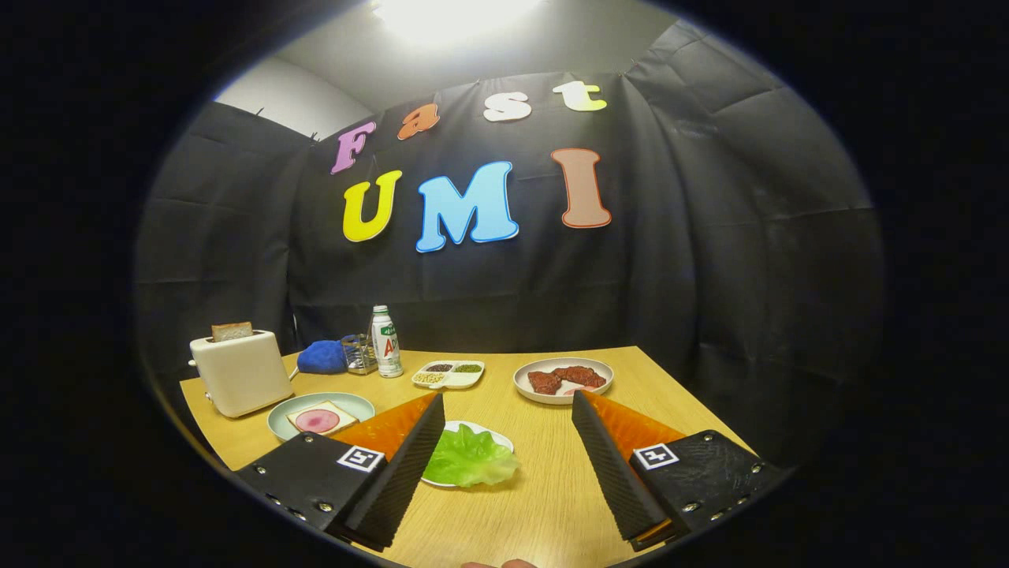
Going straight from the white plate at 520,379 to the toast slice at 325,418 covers 395 millimetres.
